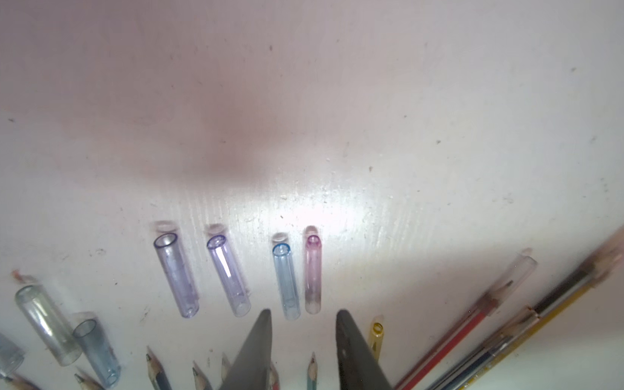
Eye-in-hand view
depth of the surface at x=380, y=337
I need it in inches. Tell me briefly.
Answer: From the lens, the surface at x=380, y=337 is about 7.3 inches away.
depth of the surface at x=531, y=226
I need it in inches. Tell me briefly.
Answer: From the lens, the surface at x=531, y=226 is about 6.6 inches away.
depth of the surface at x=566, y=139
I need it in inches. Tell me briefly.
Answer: From the lens, the surface at x=566, y=139 is about 5.6 inches away.
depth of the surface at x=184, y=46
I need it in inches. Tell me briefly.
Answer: From the lens, the surface at x=184, y=46 is about 3.5 inches away.
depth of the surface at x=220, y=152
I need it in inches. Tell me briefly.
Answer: From the lens, the surface at x=220, y=152 is about 4.3 inches away.
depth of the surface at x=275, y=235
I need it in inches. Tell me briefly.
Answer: From the lens, the surface at x=275, y=235 is about 5.2 inches away.
